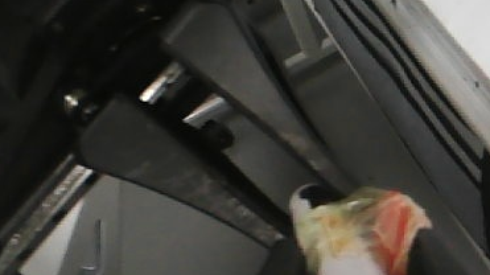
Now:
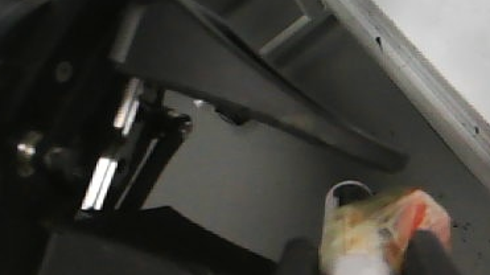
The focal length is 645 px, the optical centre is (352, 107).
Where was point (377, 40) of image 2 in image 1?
[392, 1]
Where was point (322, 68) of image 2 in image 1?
[312, 105]
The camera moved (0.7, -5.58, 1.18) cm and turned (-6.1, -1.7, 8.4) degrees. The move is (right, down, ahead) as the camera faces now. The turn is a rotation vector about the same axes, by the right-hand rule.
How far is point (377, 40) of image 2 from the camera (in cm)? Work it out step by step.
In image 1: (392, 1)
Lens distortion: small
Corrected for the turn = (392, 1) rotated by (6.1, 1.7, -8.4) degrees = (391, -77)
Parallax in y = -77 − 40 = -117 px
Pixels from centre = -77 − 107 = -184 px
Depth = (focal length × move down − pixels from centre × move ahead) ÷ parallax = (645 × (-5.58) − (-184) × 1.18) ÷ (-117) = (-3599.1 − (-217.12)) ÷ (-117) = -3381.98 ÷ (-117) = 28.9 cm
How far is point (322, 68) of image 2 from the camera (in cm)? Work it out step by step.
In image 1: (312, 105)
Lens distortion: small
Corrected for the turn = (312, 105) rotated by (6.1, 1.7, -8.4) degrees = (326, 41)
Parallax in y = 41 − 68 = -27 px
Pixels from centre = 41 − 107 = -66 px
Depth = (focal length × move down − pixels from centre × move ahead) ÷ parallax = (645 × (-5.58) − (-66) × 1.18) ÷ (-27) = (-3599.1 − (-77.88)) ÷ (-27) = -3521.22 ÷ (-27) = 130.4 cm
